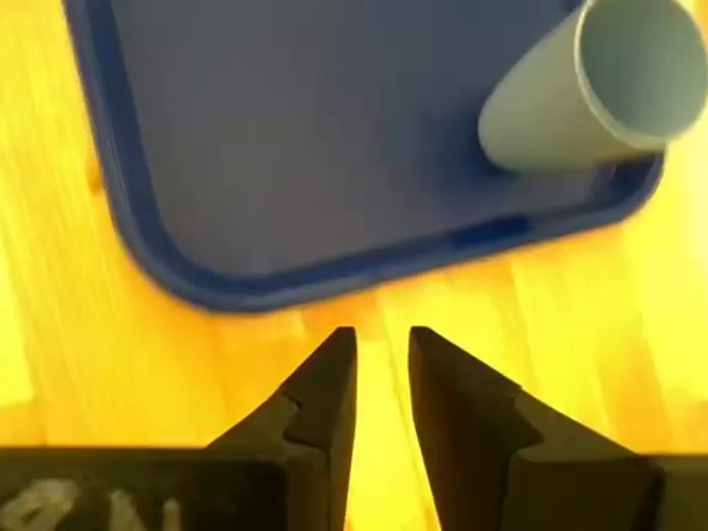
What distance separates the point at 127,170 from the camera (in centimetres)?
24.1

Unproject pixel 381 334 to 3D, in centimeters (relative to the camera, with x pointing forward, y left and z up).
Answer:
(29.3, -1.7, -4.2)

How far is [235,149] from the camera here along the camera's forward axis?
0.890 ft

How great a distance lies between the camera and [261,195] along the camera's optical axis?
0.900ft

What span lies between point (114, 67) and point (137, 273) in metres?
0.11

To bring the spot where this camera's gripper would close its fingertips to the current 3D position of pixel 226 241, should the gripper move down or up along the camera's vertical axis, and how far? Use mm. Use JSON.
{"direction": "up", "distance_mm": 33}

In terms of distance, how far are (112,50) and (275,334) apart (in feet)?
0.59

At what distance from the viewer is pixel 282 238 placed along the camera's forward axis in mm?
276

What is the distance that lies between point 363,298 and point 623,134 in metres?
0.16

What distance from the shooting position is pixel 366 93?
0.971 ft

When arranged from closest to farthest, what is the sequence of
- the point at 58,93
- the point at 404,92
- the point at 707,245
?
1. the point at 58,93
2. the point at 404,92
3. the point at 707,245

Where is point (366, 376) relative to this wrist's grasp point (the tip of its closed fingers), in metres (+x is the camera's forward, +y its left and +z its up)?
(0.181, 0.000, -0.049)

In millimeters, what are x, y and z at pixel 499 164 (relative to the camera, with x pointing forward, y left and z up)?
(313, -94, 66)

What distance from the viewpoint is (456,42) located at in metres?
0.32

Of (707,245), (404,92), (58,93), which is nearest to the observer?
(58,93)

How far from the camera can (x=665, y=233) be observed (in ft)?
1.19

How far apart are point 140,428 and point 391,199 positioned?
0.19m

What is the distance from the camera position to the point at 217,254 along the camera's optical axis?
0.871 ft

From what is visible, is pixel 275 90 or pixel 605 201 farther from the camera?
pixel 605 201

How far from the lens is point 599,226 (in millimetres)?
320

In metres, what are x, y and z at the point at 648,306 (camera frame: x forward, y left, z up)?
(0.354, -0.216, -0.030)

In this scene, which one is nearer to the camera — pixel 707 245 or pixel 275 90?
pixel 275 90

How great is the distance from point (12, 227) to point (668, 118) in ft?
1.11

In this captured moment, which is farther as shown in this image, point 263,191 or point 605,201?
point 605,201

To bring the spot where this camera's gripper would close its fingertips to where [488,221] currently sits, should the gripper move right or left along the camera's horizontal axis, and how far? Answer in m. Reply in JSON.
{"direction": "right", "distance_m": 0.080}

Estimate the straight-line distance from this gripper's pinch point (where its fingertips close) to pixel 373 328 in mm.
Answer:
184

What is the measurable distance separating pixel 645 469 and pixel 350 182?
26.2 cm
